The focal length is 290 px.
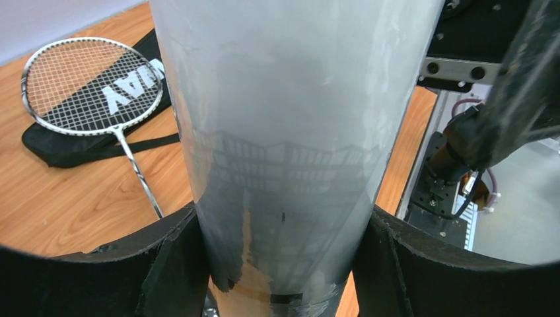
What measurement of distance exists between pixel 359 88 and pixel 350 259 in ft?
0.231

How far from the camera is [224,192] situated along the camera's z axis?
0.075 meters

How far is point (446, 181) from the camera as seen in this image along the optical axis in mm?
520

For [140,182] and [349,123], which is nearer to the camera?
[349,123]

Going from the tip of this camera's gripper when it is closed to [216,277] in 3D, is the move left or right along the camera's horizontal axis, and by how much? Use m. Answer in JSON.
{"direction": "left", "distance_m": 0.025}

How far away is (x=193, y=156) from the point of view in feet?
0.245

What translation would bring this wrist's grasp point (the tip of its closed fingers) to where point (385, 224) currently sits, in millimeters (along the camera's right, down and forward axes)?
(36, 4, -52)

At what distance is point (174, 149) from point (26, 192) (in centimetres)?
19.9

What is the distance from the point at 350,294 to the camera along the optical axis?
15.44 inches

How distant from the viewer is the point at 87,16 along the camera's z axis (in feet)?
1.949

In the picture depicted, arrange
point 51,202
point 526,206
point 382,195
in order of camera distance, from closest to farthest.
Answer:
point 51,202, point 382,195, point 526,206

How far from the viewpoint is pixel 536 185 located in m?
0.582

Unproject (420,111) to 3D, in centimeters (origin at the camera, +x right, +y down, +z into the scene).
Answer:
(30.5, -11.3, 64.1)

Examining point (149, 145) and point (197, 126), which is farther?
point (149, 145)

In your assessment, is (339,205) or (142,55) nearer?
(339,205)

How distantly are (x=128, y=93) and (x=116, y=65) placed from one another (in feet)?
0.247

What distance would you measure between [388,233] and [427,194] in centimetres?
46.9

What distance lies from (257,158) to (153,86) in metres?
0.527

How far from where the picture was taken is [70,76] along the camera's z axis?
484mm

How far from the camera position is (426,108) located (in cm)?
65.3

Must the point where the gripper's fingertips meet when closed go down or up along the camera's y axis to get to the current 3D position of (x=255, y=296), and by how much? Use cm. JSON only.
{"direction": "down", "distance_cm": 3.0}

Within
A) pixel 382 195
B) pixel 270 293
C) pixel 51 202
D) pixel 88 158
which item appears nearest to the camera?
pixel 270 293

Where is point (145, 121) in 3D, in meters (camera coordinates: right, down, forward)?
(-0.235, -0.068, 0.478)

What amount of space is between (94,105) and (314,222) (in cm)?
51.2

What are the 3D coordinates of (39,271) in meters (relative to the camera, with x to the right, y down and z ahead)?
(-0.036, 0.016, 0.041)

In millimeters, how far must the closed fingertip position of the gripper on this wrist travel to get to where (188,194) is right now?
313

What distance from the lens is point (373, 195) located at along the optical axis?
0.086 metres
